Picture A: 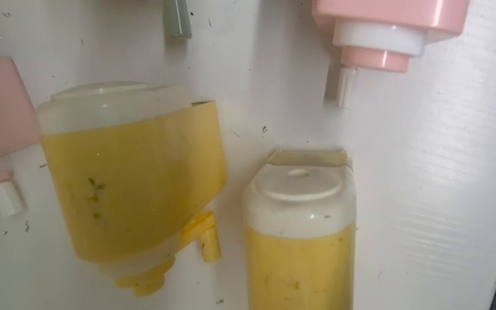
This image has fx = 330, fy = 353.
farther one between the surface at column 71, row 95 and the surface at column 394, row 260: the surface at column 394, row 260
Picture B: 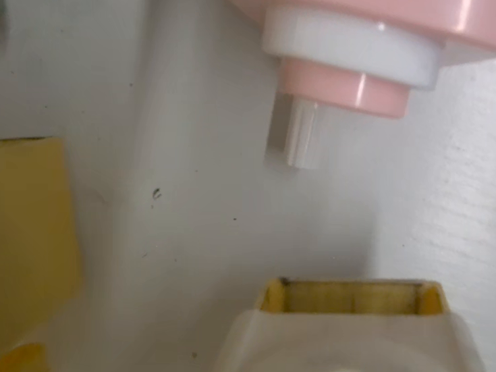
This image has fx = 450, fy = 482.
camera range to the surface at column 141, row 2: 148 mm
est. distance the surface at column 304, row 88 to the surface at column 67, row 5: 101 mm
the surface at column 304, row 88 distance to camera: 82 mm
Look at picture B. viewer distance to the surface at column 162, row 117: 154 mm
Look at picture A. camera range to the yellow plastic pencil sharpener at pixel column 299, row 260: 116 mm
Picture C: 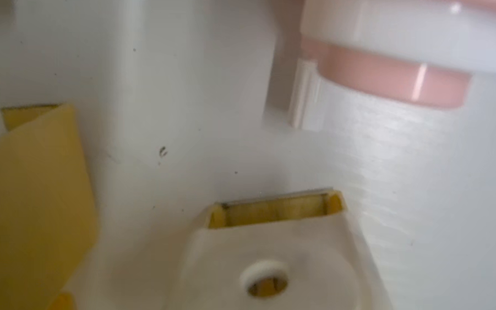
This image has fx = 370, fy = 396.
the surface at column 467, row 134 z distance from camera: 124 mm
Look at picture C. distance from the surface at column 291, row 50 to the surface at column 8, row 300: 100 mm
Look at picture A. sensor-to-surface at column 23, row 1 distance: 219 mm
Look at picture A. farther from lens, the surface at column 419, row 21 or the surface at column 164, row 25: the surface at column 164, row 25
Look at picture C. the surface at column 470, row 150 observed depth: 125 mm
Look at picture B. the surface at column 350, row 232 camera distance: 150 mm
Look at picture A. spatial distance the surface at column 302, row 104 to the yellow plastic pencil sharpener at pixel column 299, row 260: 95 mm
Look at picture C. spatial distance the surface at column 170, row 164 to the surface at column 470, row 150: 106 mm
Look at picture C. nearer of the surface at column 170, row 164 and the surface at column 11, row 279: the surface at column 11, row 279
